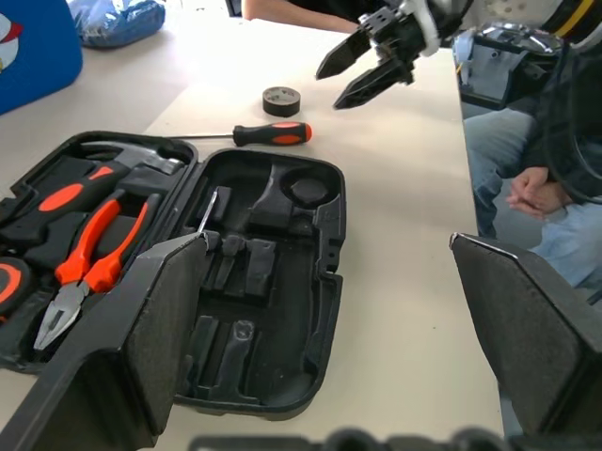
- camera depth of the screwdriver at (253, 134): 0.424 meters
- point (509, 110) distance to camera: 0.912 meters
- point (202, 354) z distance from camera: 0.237 meters
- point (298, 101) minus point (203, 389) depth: 0.263 meters
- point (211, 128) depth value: 0.456 meters
